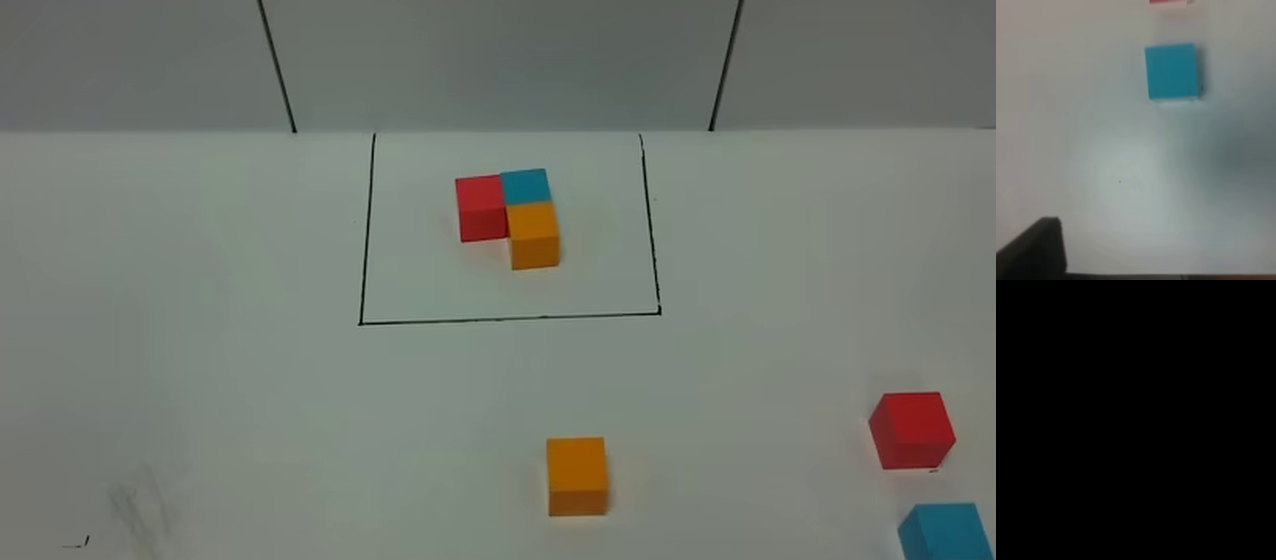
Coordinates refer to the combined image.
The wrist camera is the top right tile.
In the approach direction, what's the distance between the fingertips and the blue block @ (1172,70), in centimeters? roughly 18.3 cm
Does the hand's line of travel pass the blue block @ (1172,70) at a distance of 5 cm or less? yes
